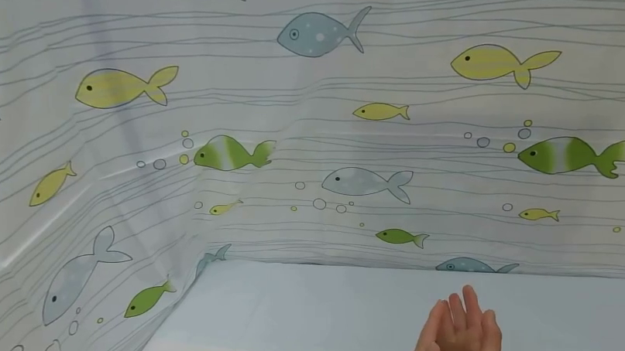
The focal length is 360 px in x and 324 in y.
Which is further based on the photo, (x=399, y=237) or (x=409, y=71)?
(x=399, y=237)

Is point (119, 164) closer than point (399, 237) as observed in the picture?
Yes

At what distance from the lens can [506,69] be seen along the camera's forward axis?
0.551 m

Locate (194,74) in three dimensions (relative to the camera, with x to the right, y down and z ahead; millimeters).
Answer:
(-178, -168, 587)

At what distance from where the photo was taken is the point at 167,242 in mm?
618

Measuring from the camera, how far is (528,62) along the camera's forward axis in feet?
1.775

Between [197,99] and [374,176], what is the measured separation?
330 millimetres

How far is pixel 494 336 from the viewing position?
0.338 metres

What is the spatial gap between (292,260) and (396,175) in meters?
0.330

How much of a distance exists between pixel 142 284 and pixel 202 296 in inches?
5.26

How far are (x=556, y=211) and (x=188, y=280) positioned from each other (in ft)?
2.271

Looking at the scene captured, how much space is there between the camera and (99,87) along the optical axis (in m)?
0.518

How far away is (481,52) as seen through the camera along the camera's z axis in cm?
55.1

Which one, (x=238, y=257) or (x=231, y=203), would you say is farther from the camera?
(x=238, y=257)

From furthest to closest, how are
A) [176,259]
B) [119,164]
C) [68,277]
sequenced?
[176,259] > [119,164] > [68,277]

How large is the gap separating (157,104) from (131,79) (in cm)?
4.7

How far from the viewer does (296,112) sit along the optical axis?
24.68 inches

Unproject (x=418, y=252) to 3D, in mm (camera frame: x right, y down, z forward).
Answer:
(219, 177, 721)

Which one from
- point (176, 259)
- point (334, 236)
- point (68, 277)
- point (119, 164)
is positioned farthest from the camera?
point (334, 236)

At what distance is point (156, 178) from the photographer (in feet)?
1.945

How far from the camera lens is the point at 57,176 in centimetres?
45.3

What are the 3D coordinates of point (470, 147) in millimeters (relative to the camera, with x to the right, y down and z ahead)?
(269, -53, 610)

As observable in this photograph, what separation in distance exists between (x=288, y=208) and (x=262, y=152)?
144mm
